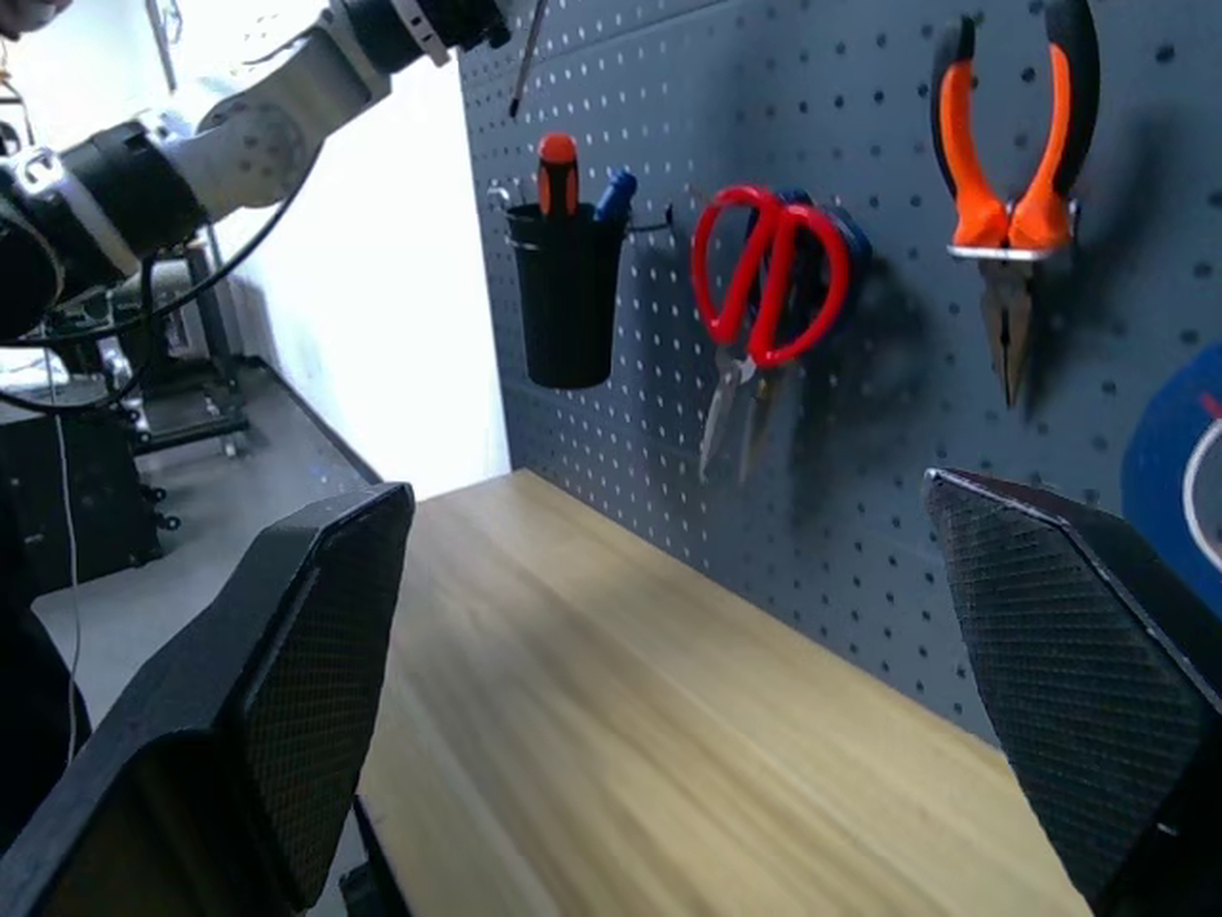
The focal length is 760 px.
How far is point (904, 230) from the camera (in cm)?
34.8
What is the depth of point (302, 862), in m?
0.07
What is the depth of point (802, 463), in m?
0.46
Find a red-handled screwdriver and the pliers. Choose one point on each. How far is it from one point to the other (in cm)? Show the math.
Red-handled screwdriver: pixel (558, 151), depth ≈ 41.9 cm
Pliers: pixel (1007, 237), depth ≈ 28.1 cm
Gap in the image plane ≈ 19.7 cm
Depth gap = 41.9 - 28.1 = 13.8 cm
Distance = √(gap in the image plane² + depth gap²) = √(19.7² + 13.8²) = 24.1 cm
